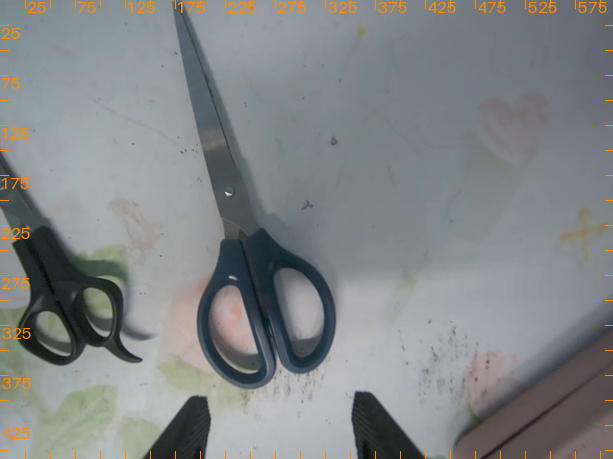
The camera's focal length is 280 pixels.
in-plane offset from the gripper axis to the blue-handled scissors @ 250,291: 0.011 m to the left and 0.009 m up
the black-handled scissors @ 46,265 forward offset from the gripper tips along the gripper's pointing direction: 0.051 m
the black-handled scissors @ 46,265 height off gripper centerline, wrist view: 0.021 m up
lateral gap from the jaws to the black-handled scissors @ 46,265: 0.109 m to the left
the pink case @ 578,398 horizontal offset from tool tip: 0.158 m to the right
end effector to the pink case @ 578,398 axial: 0.033 m
